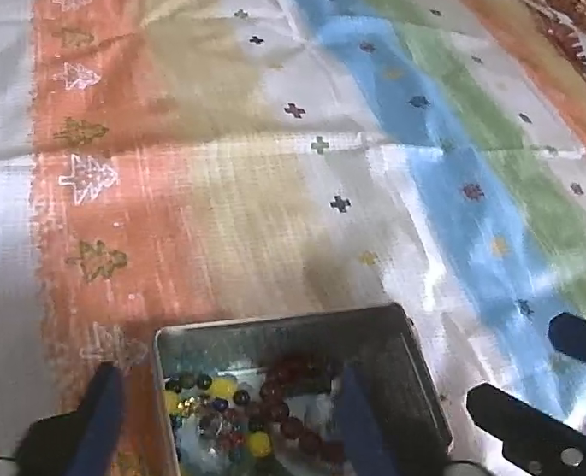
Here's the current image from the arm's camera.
Comparing the surface at 32,172 with the surface at 135,448, the object at greater depth is the surface at 32,172.
In camera coordinates, the surface at 298,121 has a depth of 467mm.
Seen from the camera, the surface at 249,261 lies at a depth of 367mm.
